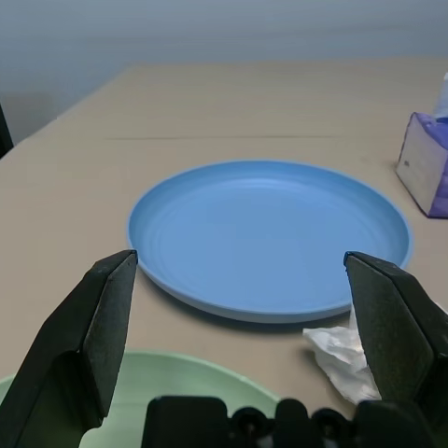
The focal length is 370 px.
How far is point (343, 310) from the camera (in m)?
0.19
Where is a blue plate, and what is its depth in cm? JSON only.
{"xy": [246, 240], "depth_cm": 27.2}
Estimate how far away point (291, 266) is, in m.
0.24
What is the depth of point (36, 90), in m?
1.36
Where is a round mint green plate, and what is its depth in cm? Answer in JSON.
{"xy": [148, 373], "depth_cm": 17.6}
